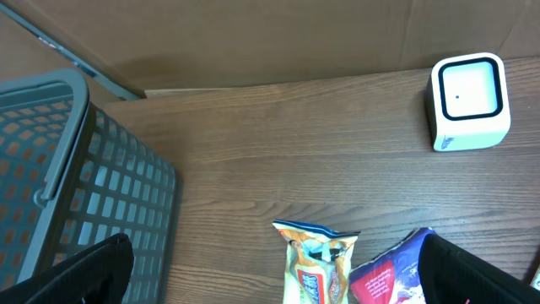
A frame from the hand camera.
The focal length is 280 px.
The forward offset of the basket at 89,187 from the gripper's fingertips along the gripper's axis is 0.21 m.
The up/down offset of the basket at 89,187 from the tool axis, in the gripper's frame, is 0.11 m down.
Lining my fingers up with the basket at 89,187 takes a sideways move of 0.22 m left.
